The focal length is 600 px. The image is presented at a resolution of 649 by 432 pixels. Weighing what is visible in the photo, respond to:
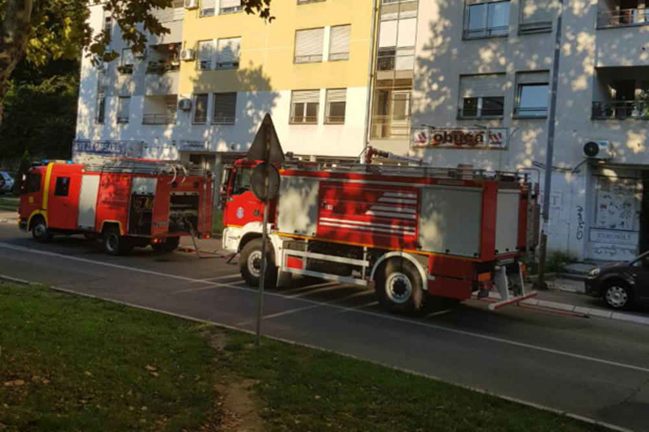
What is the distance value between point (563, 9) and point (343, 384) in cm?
1867

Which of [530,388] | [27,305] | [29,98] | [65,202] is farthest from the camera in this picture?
[29,98]

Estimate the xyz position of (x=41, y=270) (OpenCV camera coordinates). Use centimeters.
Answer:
(-647, 124, 1380)

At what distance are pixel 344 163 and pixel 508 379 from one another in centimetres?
616

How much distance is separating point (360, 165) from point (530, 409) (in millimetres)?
6812

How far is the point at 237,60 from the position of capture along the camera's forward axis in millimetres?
31234

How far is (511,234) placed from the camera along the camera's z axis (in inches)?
441

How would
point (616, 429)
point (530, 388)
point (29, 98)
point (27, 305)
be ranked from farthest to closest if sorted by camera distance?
point (29, 98), point (27, 305), point (530, 388), point (616, 429)

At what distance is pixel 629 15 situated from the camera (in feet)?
64.6

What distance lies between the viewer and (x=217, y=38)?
32062 millimetres

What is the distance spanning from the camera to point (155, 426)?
4.83 m

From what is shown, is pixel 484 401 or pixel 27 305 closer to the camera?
pixel 484 401

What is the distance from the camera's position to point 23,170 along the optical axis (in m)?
42.9

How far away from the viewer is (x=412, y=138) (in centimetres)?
2380

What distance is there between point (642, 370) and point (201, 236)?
41.8ft

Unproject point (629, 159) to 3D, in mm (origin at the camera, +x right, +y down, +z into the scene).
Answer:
(9656, -1775, 19109)

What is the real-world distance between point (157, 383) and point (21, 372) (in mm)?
1200

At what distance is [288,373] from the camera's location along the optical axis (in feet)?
21.5

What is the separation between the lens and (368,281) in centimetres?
1173

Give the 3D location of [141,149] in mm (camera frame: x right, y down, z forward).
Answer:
(-10629, -3870, 35156)

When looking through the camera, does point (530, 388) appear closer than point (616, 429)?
No

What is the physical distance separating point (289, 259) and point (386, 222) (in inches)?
95.9

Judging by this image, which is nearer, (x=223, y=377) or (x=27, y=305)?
(x=223, y=377)
